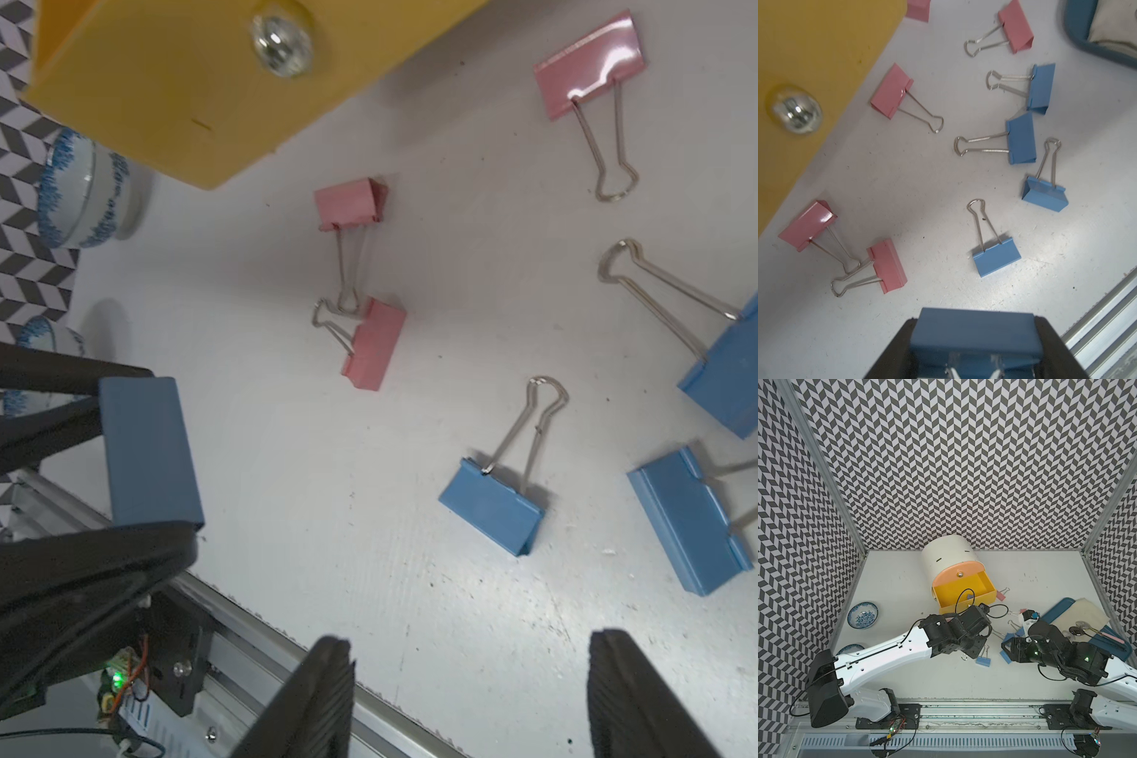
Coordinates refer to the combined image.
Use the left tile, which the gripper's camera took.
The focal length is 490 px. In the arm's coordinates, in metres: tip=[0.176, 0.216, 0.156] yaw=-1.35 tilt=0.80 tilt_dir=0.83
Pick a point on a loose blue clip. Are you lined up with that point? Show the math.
Loose blue clip: at (494, 515)
Spot straight below the gripper: (608, 542)
Offset right in the image ≈ -0.049 m
Offset up in the image ≈ 0.008 m
Image right, in the arm's axes = (cos(yaw), sin(yaw)) = (cos(-1.35), sin(-1.35)) = (0.219, -0.976)
Image up, in the arm's axes = (-sin(yaw), cos(yaw)) = (0.976, 0.219)
Move = offset right × image right + offset up × image up = -0.049 × (0.219, -0.976) + 0.008 × (0.976, 0.219) = (-0.003, 0.050) m
Target = tip + move = (0.176, 0.216) + (-0.003, 0.050) = (0.173, 0.266) m
Distance to move = √((-0.003)² + 0.050²) = 0.050 m
Lined up (within 0.02 m)? 0.050 ≥ 0.02, so no
